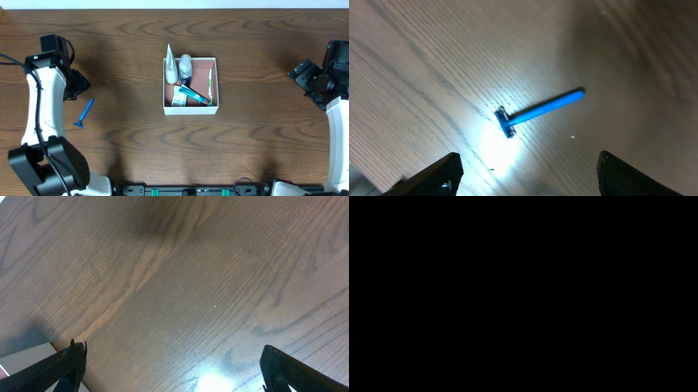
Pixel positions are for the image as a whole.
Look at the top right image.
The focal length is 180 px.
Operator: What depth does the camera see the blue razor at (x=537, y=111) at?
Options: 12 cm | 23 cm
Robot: 23 cm
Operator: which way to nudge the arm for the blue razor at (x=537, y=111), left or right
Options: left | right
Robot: right
